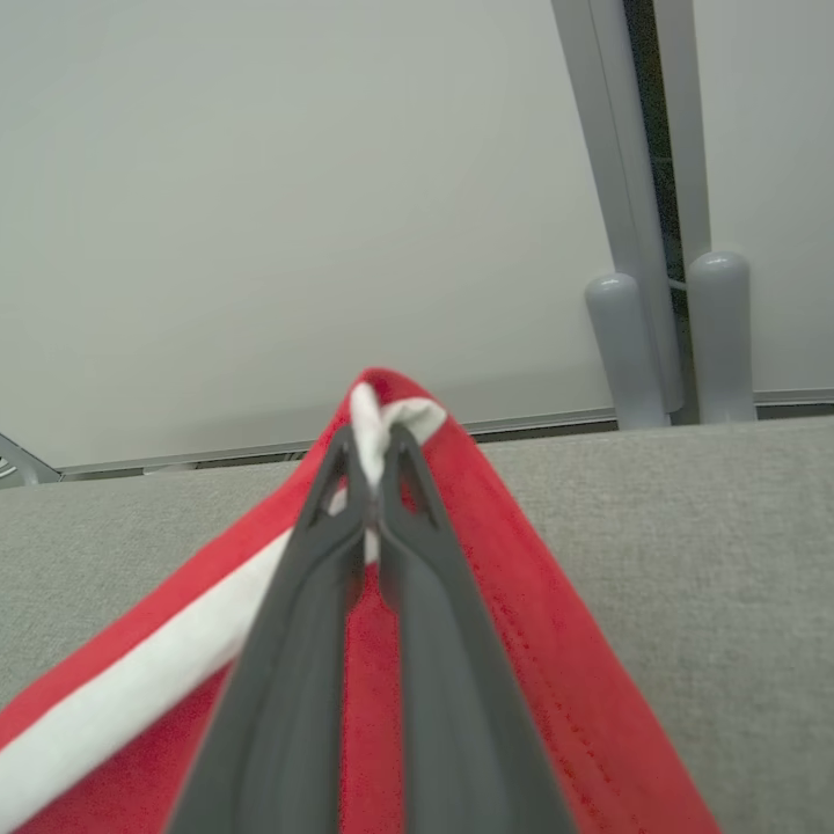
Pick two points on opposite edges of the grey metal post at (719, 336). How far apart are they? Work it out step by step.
Real size ≈ 4.3 cm
Edges: (692, 338), (750, 335)
Size in pixels = √((750 - 692)² + (338 - 335)²) = 58 px
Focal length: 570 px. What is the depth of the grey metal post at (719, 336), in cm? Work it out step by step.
Depth = focal length · real size / size in pixels = 570 · 4.3 / 58 = 42.3 cm
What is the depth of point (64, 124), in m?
0.447
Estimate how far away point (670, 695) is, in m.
0.164
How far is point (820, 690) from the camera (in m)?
0.149
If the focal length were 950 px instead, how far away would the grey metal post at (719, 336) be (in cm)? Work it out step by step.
Depth = focal length · real size / size in pixels = 950 · 4.3 / 58 = 70.4 cm
